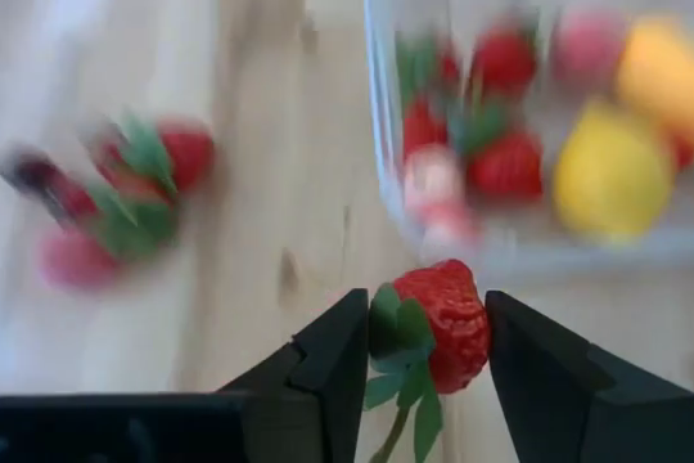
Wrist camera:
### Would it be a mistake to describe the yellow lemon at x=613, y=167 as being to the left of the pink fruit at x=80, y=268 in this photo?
yes

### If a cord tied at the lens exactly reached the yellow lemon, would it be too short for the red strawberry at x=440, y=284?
no

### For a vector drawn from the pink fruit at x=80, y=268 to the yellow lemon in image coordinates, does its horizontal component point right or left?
right

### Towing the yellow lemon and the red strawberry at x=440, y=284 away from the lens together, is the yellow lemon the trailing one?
no

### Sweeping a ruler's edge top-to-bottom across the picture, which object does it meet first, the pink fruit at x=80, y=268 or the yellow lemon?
the yellow lemon

